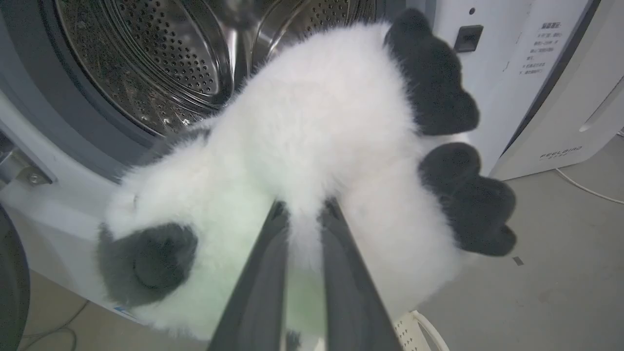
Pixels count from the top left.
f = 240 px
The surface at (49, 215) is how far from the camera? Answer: 23.4 cm.
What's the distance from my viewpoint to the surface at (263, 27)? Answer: 47.2 cm.
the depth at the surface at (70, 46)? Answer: 21.0 cm.
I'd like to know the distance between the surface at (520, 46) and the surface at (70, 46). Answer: 41.2 cm.
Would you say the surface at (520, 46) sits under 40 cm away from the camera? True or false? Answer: True.
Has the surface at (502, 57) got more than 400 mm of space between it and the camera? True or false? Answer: False.
